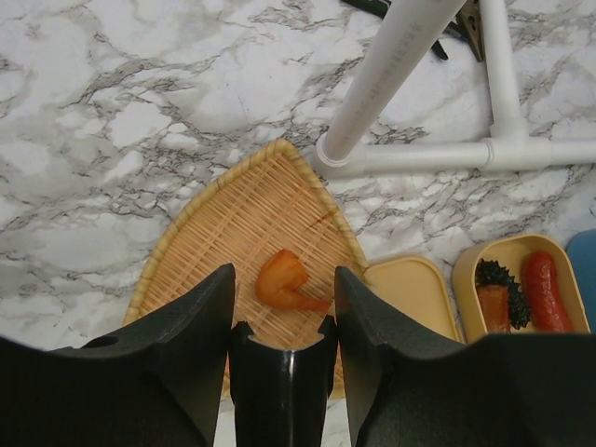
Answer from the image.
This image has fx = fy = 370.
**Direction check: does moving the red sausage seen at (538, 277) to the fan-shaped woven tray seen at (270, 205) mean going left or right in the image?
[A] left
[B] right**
[A]

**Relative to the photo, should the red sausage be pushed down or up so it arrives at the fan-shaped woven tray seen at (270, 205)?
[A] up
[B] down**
[A]

